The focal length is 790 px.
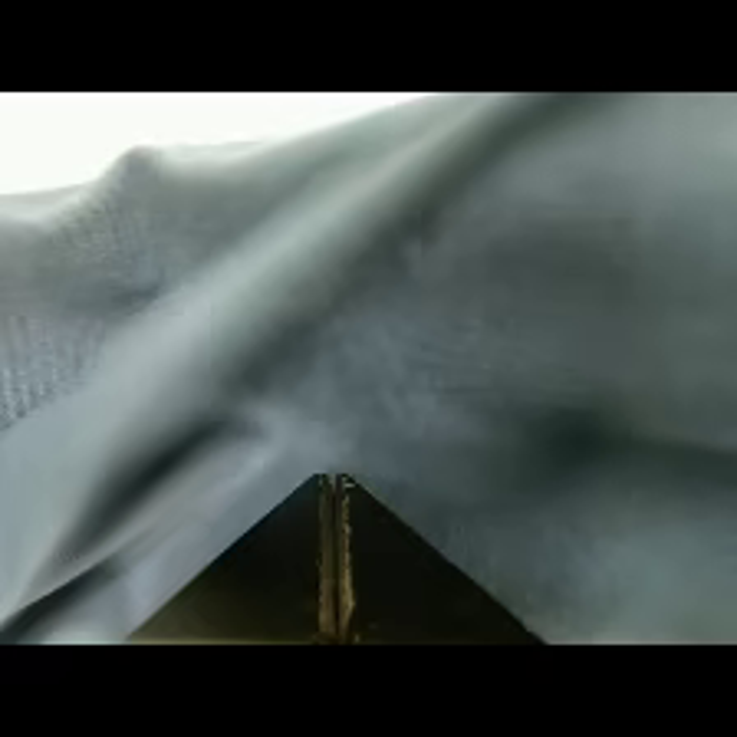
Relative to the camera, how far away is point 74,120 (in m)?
0.180
